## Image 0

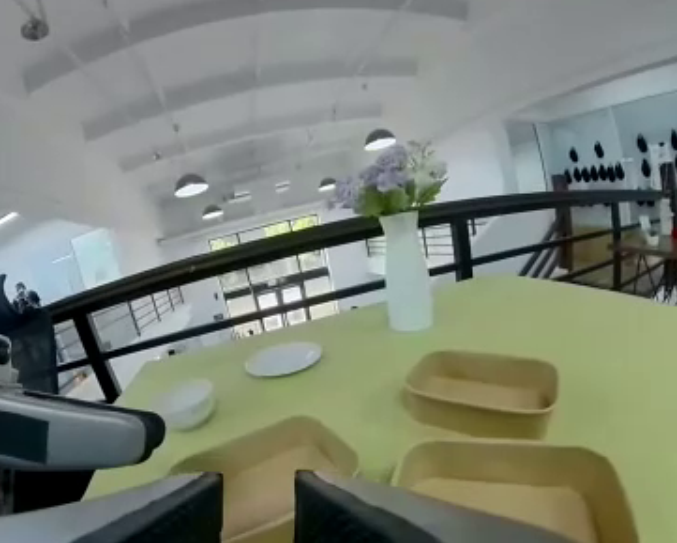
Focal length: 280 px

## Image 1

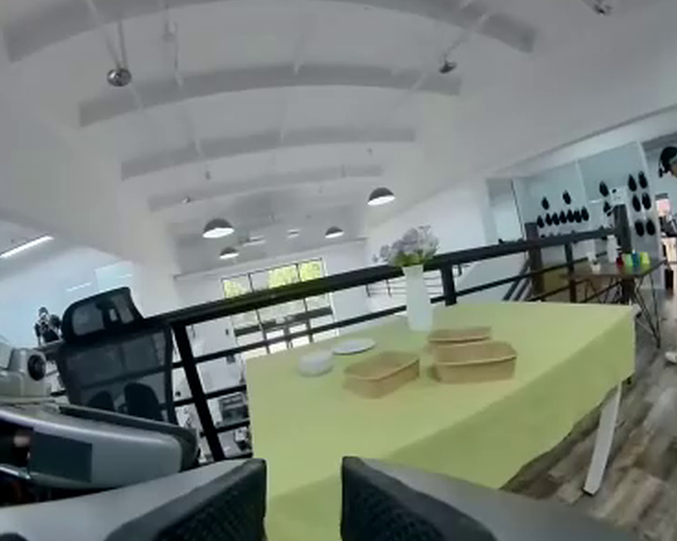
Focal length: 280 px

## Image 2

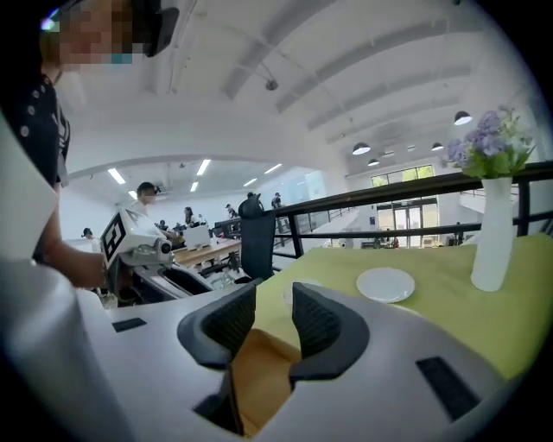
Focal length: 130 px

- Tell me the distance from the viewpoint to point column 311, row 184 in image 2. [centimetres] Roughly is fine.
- 532cm
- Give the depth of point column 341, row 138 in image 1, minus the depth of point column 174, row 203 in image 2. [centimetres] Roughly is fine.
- 114cm
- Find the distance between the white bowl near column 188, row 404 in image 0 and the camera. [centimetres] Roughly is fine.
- 33cm
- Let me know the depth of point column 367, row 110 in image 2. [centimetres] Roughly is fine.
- 267cm
